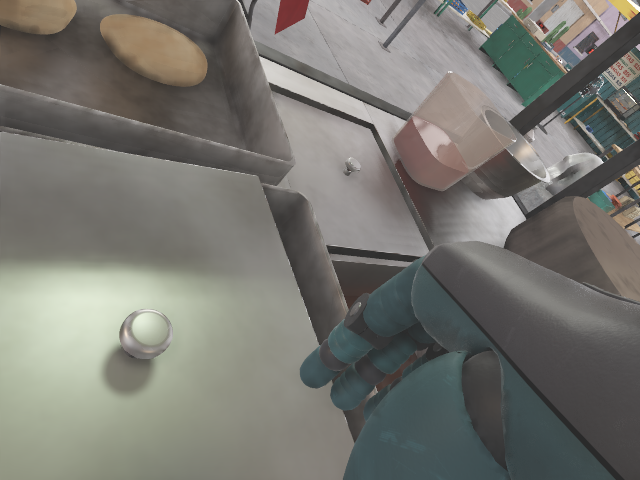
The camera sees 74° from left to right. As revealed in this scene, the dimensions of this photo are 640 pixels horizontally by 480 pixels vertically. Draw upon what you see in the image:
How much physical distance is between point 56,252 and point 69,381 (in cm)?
6.8

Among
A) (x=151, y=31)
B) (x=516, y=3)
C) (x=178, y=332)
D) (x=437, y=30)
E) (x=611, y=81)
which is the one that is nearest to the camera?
(x=178, y=332)

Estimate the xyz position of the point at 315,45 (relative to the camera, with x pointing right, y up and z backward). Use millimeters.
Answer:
(-37, 1607, -3530)

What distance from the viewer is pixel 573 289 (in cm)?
8.1

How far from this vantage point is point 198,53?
455 millimetres

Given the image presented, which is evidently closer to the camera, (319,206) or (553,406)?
(553,406)

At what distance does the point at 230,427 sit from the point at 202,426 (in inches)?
0.60

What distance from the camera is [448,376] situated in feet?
0.26

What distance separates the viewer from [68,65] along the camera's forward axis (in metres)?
0.39

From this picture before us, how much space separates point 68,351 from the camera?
0.20 m

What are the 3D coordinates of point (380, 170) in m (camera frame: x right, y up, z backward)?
(0.098, 0.112, -0.692)

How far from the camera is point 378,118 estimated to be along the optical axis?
2.598ft

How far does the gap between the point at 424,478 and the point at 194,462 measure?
16.3 centimetres

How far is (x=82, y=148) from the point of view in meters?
0.26

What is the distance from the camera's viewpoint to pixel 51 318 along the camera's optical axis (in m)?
0.20

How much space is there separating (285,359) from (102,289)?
4.44 inches

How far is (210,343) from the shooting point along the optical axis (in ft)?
0.79

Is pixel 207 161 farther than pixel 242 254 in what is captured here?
Yes

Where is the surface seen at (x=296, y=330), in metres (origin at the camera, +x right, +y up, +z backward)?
(-0.016, -0.060, -0.285)

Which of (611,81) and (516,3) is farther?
(516,3)

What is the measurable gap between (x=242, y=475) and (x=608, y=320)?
0.20 meters

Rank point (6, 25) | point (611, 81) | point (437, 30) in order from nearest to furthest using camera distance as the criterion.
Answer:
point (6, 25), point (437, 30), point (611, 81)

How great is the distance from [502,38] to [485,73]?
140.5 centimetres
